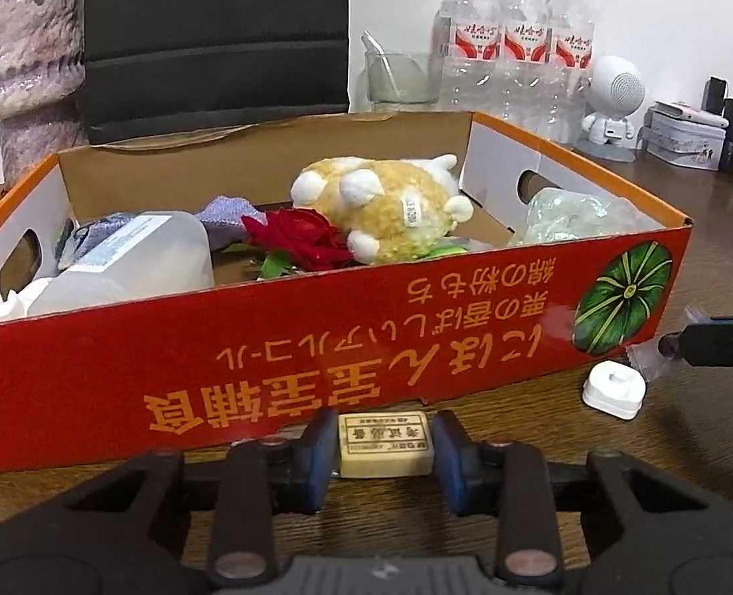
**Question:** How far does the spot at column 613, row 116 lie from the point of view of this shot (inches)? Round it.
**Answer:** About 21 inches from the camera.

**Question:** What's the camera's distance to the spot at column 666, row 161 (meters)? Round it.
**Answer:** Close to 0.58 meters.

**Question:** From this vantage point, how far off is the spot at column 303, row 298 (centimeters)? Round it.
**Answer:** Around 15 centimeters.

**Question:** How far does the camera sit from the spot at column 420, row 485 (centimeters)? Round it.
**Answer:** The depth is 16 centimeters.

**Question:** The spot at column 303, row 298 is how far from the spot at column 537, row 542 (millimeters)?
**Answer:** About 102 millimeters, straight-line.

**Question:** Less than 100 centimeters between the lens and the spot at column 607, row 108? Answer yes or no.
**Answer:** yes

